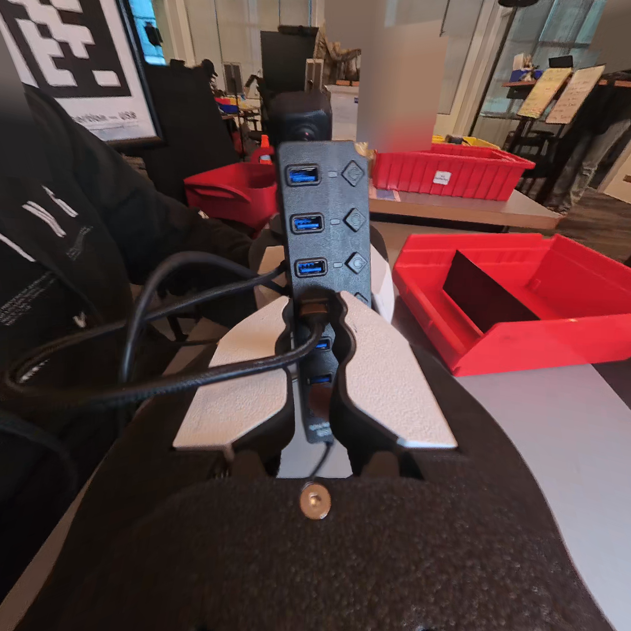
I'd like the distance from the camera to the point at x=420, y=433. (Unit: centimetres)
about 6.5 cm

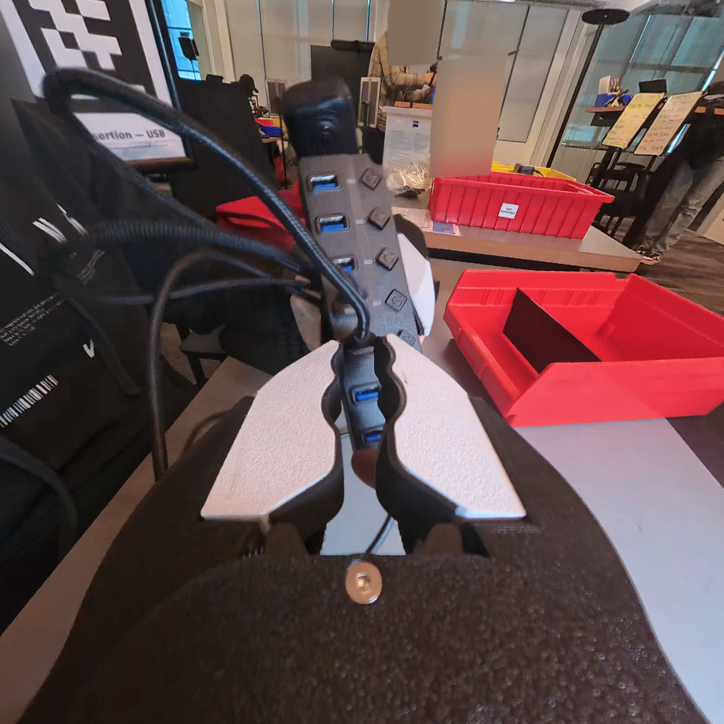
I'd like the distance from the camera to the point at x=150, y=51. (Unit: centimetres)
about 53.6 cm

